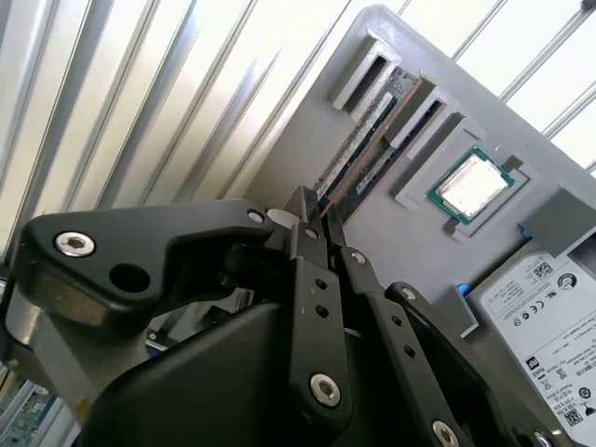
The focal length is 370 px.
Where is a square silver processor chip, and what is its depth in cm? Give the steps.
Pixel: (475, 183)
Endpoints: (451, 206), (494, 166)
Span in the image = sqrt((494 - 451)^2 + (206 - 166)^2) = 59 px
Real span: about 3.2 cm
Depth = focal length * real span / span in the image = 370 * 3.2 / 59 = 20.1 cm
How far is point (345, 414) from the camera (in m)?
0.060
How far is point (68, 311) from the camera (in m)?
0.062
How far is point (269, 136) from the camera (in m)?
0.213
